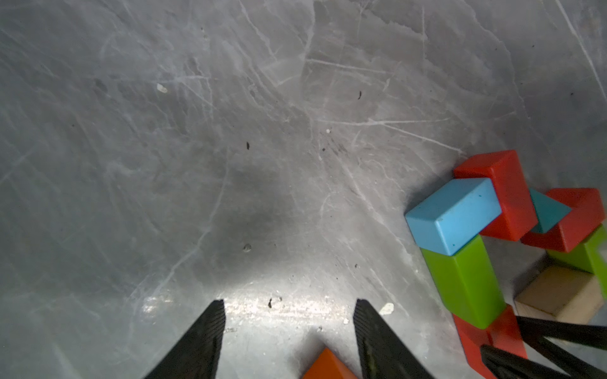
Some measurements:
Q1. the depth at the spot at pixel (115, 80)? Use centimetres. Leave out the unit.
A1. 12.0

Q2. Report the depth value at the spot at pixel (49, 357). Use centimetres. Leave out the unit.
A2. 11.4

Q3. From where this photo was taken, how far away is the spot at pixel (281, 224)? Use centimetres. Leave out the unit.
A3. 14.5

